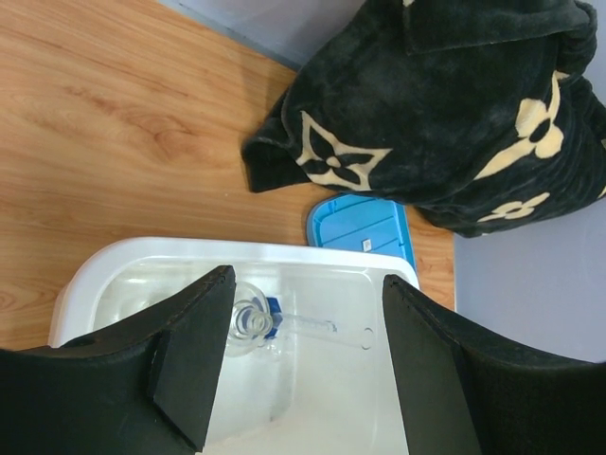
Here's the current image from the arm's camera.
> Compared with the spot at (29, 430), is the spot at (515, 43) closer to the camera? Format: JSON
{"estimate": false}
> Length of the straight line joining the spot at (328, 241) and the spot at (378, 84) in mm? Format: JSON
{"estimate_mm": 238}
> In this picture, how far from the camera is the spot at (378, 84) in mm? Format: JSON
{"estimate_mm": 401}
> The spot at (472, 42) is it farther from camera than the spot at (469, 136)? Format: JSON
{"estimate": false}
